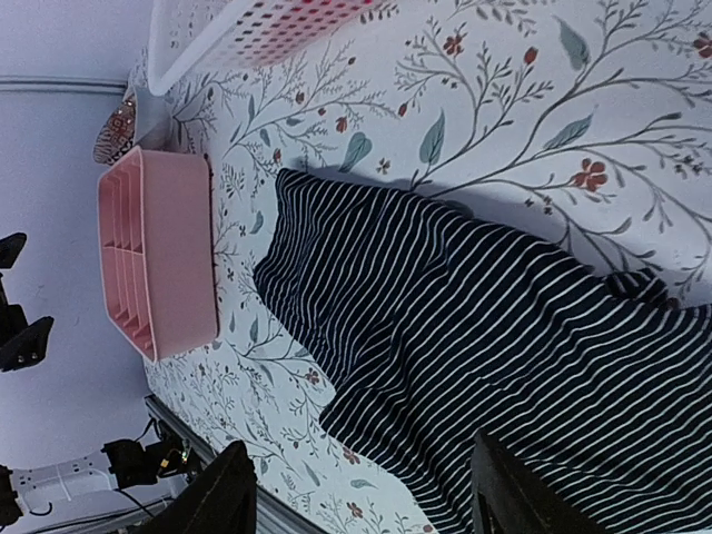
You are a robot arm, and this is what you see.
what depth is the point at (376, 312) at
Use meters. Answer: 0.239 m.
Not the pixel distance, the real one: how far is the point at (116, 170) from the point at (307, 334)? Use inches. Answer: 14.4 in.
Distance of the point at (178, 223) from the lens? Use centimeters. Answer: 36.4 cm.
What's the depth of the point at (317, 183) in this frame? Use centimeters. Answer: 25.8 cm.
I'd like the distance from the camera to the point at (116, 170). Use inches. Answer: 17.0 in.
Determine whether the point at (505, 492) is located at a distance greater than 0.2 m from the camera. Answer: No.
